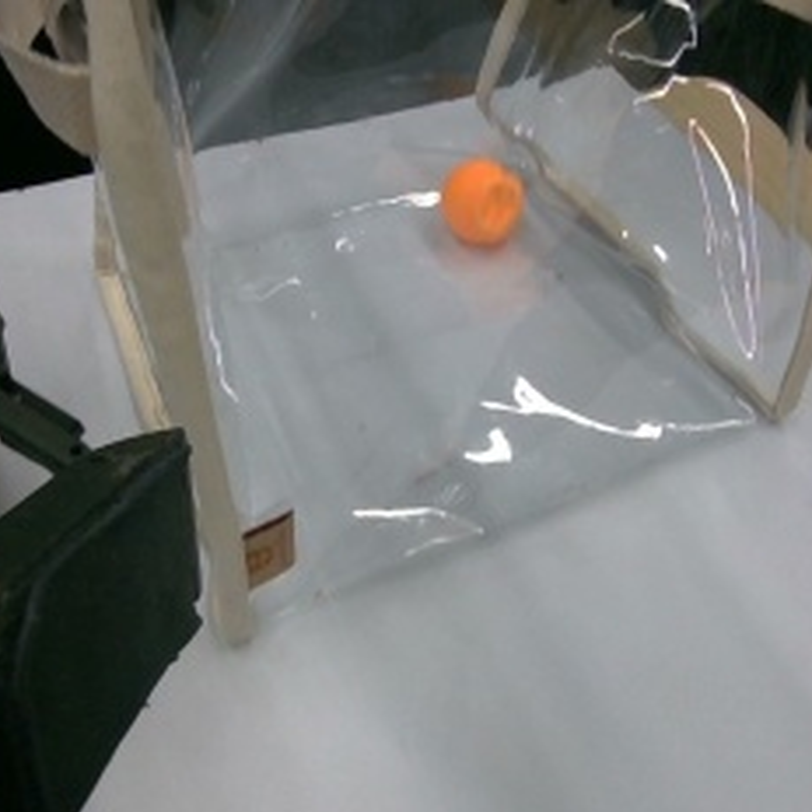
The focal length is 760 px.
Question: How wide does the orange ball measure (centimeters)?
Answer: 3.9 centimetres.

Question: Which is at less depth: the orange ball or the small tan label?
Answer: The small tan label.

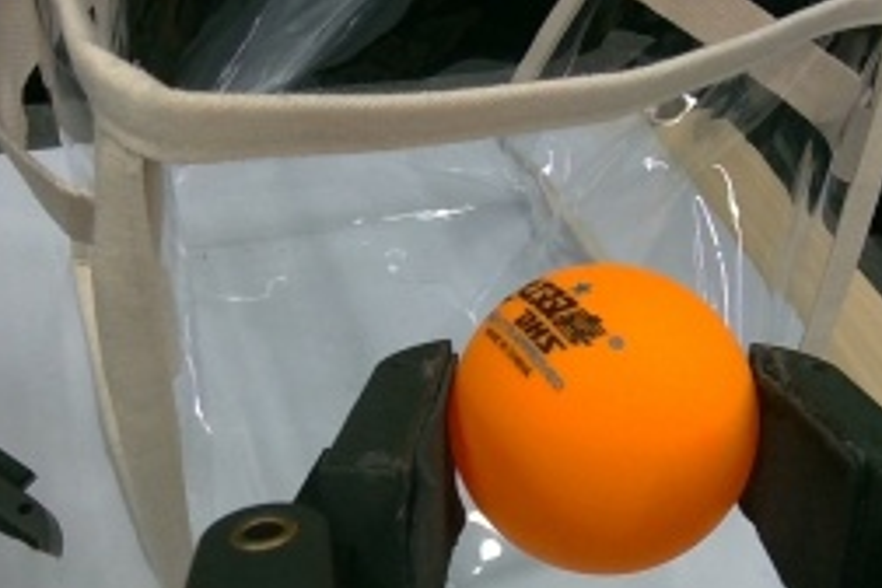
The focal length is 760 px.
Question: Which is at less depth: the orange ball or the bag?
Answer: The orange ball.

